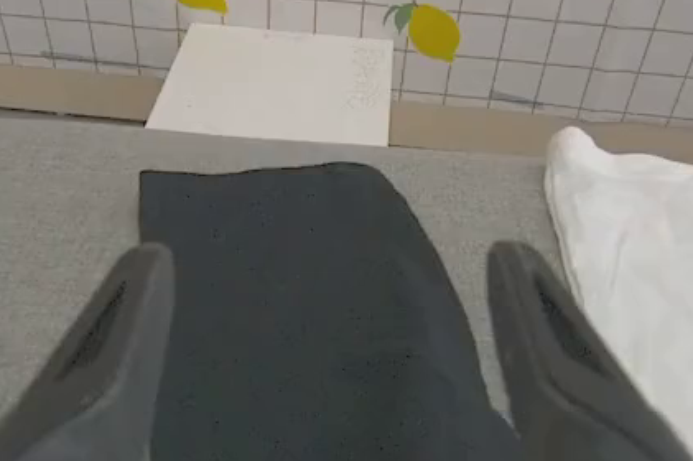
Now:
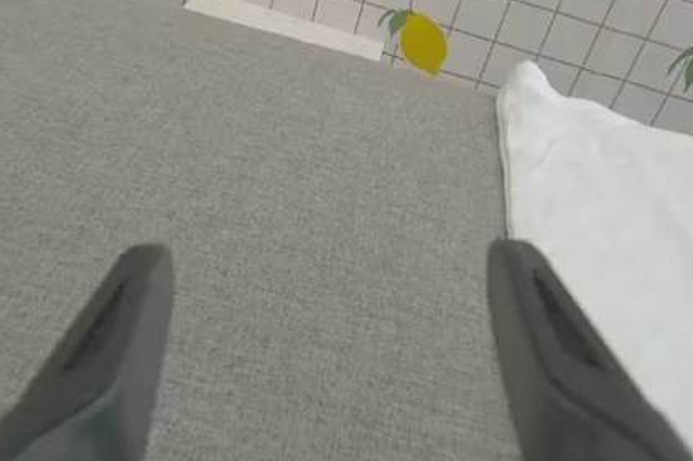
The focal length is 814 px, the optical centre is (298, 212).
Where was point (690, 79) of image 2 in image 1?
out of view
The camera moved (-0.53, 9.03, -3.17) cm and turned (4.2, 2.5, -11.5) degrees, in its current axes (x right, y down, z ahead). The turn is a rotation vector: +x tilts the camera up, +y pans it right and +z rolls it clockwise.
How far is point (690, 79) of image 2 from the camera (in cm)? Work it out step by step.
Same point in image 1: out of view, so can't triangulate
Depth by eye ≈ 86.9 cm
